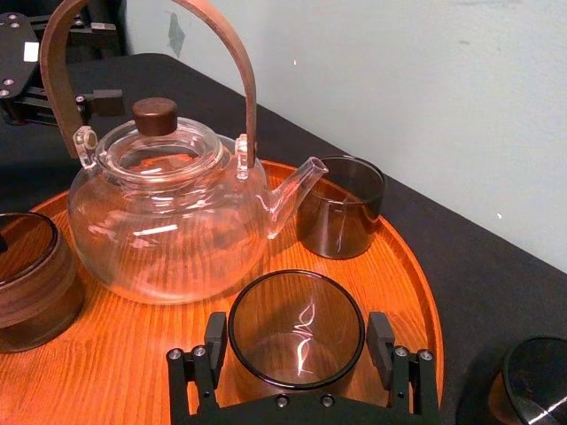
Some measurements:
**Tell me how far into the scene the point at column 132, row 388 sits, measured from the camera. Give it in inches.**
around 7.8 inches

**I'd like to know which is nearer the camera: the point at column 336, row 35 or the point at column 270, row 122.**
the point at column 336, row 35

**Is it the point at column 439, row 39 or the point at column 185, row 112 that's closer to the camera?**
the point at column 439, row 39

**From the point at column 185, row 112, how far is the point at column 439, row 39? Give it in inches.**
around 13.9 inches

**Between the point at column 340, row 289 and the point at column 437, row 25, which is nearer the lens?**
the point at column 340, row 289

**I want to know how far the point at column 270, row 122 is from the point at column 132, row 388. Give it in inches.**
around 15.3 inches

